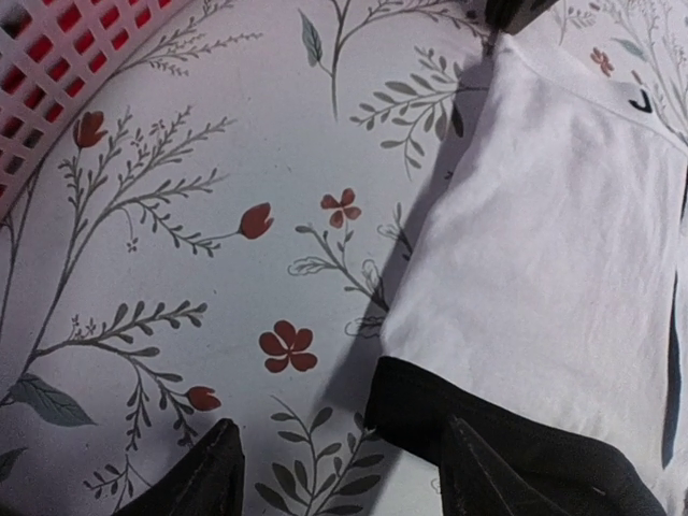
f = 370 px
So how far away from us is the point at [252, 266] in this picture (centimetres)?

10.7 centimetres.

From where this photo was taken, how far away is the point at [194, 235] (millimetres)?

106 millimetres.

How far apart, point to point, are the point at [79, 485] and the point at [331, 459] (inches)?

3.7 inches.

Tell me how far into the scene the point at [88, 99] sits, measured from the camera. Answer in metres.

0.108 metres.

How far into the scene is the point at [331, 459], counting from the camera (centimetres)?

10.2 centimetres.

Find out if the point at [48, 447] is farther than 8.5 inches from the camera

No.

